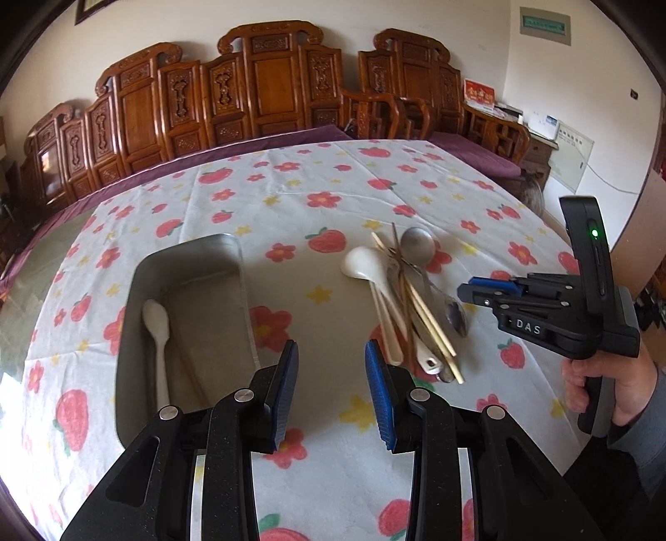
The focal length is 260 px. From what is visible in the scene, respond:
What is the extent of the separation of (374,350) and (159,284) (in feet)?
0.837

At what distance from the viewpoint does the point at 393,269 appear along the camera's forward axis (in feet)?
0.874

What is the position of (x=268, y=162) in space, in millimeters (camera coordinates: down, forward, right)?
(-272, 518, -144)

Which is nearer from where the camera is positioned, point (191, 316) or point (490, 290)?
point (490, 290)

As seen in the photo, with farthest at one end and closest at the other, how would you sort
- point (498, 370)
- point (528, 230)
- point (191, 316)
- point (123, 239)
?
point (528, 230), point (123, 239), point (191, 316), point (498, 370)

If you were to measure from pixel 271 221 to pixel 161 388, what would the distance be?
0.262 meters

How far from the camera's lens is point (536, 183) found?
122.8 cm

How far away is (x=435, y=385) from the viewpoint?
19.5cm

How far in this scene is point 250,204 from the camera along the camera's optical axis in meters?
0.387

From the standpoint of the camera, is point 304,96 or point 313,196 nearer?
point 313,196

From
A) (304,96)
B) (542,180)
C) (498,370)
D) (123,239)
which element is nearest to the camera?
(498,370)

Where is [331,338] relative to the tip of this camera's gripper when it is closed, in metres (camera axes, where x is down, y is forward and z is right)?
(0.015, 0.097, -0.001)

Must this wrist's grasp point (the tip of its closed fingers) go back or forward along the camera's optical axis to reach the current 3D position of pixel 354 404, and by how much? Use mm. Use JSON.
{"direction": "forward", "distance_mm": 55}

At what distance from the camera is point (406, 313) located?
239 millimetres

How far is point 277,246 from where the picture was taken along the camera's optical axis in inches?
12.36

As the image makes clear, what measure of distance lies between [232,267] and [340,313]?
0.435ft

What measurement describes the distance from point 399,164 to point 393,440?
1.848ft

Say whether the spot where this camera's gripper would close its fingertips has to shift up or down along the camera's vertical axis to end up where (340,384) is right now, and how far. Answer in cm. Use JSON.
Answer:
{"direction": "down", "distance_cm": 4.8}

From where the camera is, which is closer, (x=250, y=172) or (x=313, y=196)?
(x=313, y=196)

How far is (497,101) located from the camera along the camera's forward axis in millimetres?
1217

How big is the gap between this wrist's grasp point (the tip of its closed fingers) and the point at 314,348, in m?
0.094

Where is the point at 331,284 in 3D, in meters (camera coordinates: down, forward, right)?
(0.001, 0.271, -0.001)

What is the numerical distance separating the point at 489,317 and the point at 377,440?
17.7 centimetres

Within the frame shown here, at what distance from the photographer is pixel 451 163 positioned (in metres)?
0.560

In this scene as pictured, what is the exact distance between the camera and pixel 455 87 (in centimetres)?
111.0

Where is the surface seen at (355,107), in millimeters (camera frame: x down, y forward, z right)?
(-774, 931, 101)

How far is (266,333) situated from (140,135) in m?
1.318
